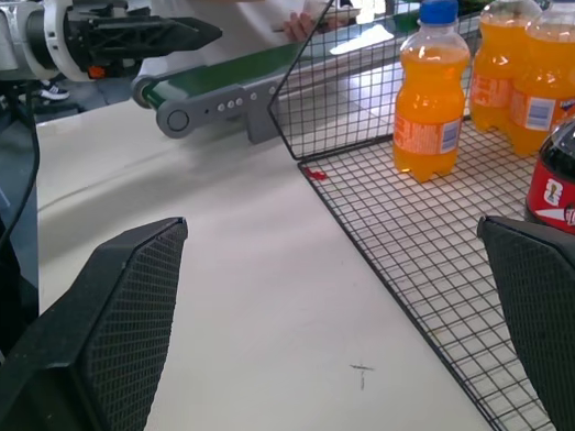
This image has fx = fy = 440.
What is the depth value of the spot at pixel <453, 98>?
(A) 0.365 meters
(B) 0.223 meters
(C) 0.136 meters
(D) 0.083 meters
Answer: (A) 0.365 meters
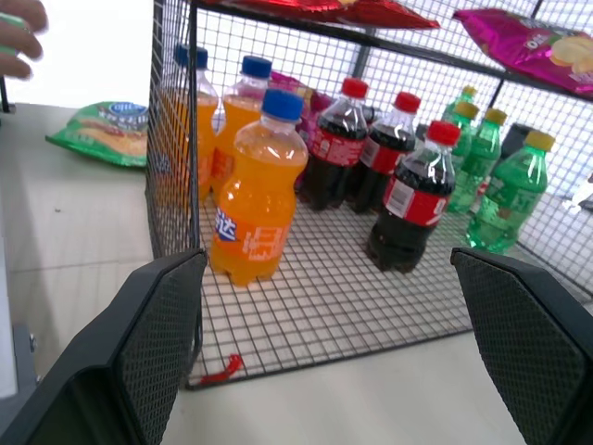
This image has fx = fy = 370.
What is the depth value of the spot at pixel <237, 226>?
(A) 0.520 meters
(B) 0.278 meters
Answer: (B) 0.278 meters
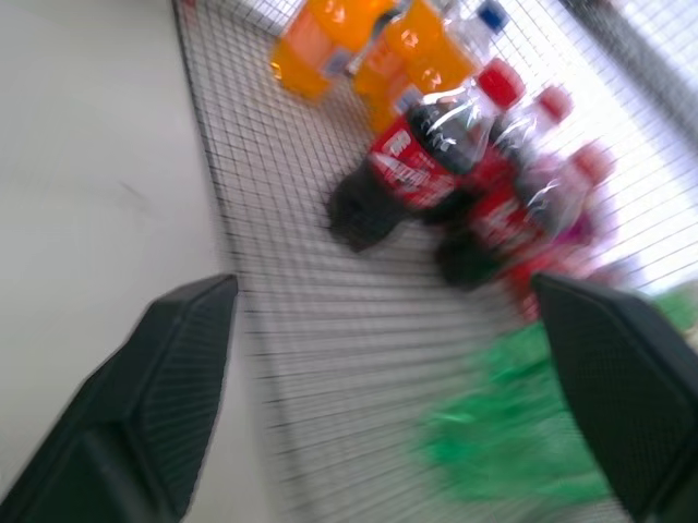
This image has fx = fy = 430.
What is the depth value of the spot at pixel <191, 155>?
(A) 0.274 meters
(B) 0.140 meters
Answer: (A) 0.274 meters
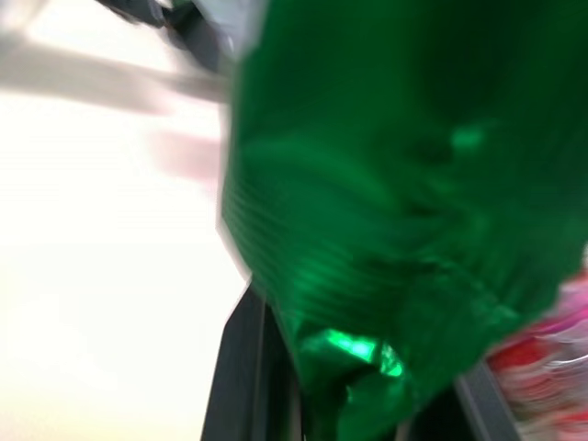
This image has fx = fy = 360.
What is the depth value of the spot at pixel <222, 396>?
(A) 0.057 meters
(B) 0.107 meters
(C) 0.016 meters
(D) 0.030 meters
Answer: (A) 0.057 meters
